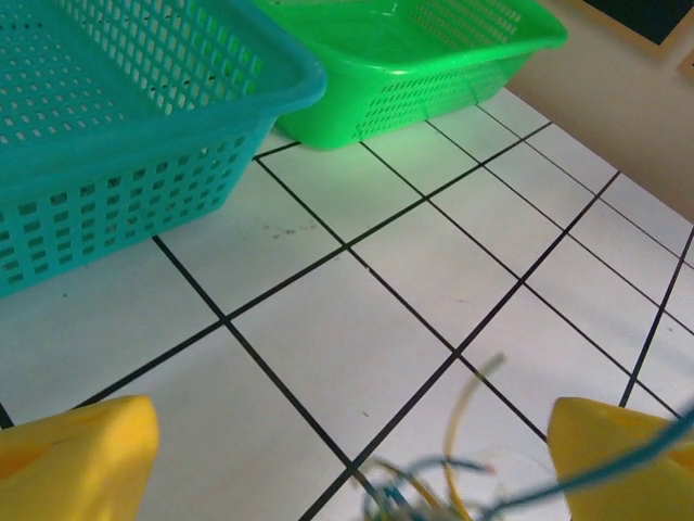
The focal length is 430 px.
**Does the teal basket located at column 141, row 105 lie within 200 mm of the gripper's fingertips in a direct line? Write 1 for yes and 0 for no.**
0

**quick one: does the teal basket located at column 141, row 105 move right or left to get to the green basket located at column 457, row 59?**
Right.

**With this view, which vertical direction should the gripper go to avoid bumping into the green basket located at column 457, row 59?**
Down.

